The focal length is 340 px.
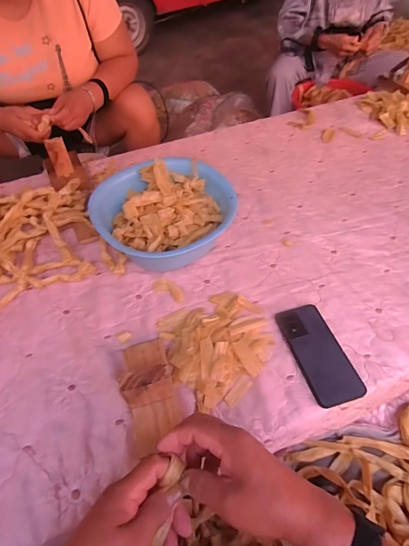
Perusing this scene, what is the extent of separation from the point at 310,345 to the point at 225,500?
32.4cm

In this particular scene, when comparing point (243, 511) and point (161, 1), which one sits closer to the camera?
point (243, 511)

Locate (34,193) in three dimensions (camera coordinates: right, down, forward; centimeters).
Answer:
(-36.8, -17.3, 71.8)

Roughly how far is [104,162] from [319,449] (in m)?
0.896

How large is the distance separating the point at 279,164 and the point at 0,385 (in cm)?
77.2

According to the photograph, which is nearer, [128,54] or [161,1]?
[128,54]

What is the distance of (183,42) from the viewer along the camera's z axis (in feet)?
7.437

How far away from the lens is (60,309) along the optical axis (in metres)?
0.634

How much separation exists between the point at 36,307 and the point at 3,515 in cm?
31.4

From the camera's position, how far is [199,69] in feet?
7.278

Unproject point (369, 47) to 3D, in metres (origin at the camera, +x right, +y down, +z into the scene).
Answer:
(0.608, -0.830, 1.241)

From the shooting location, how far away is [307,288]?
0.658 metres

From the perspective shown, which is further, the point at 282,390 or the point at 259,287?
the point at 259,287

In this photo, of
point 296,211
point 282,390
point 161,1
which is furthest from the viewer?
point 161,1

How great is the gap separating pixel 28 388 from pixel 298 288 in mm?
494

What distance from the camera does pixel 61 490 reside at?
468mm

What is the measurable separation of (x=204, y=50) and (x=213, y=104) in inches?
45.95

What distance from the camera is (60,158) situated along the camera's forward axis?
77.6 centimetres

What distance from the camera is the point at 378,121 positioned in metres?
1.000

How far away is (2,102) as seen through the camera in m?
0.851

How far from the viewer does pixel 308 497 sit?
30.6 cm

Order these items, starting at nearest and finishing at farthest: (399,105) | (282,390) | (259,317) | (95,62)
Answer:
(282,390) → (259,317) → (95,62) → (399,105)

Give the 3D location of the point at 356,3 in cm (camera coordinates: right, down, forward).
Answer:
(54.4, -96.4, 119.2)
